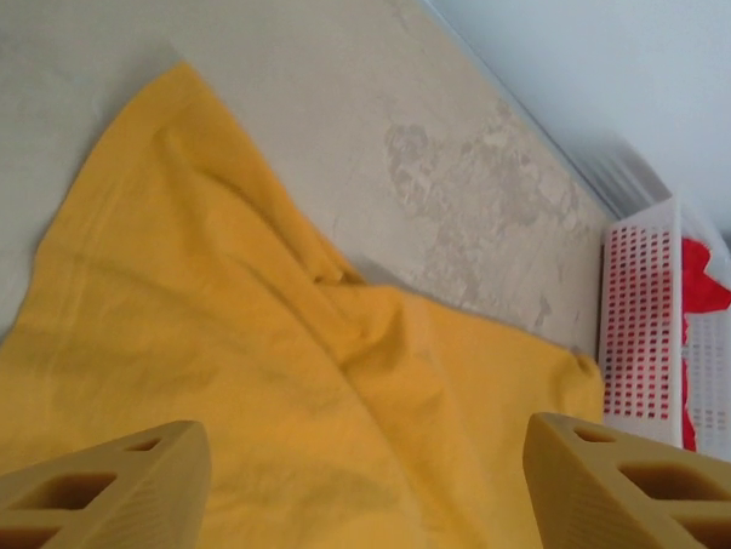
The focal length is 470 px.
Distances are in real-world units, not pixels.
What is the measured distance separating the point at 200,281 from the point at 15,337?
0.088 m

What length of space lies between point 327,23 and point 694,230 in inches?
24.44

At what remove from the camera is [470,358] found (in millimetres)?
431

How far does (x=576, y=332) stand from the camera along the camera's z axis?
23.28 inches

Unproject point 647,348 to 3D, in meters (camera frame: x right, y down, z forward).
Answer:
(0.331, 0.087, 0.556)

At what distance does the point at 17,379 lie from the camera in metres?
0.206

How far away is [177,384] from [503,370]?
321mm

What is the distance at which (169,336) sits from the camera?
0.247 metres

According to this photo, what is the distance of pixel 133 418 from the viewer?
23.0 cm

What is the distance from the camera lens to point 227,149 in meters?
0.274

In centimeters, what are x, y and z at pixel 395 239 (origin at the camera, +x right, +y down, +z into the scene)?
(2.5, -2.9, 38.7)

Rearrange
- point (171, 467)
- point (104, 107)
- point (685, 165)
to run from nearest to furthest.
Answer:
point (171, 467), point (104, 107), point (685, 165)

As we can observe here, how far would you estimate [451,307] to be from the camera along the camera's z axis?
42.8cm

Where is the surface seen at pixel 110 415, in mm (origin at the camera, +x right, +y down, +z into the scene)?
(-122, 67, 224)

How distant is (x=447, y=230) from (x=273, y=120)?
7.57 inches

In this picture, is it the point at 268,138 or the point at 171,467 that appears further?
the point at 268,138

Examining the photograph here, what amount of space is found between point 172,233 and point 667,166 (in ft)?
2.373

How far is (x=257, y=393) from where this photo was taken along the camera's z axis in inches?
10.92

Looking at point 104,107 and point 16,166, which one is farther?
point 104,107

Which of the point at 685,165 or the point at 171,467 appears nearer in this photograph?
the point at 171,467

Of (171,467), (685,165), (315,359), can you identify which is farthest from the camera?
(685,165)

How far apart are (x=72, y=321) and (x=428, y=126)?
327mm

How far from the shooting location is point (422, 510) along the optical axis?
35.6cm
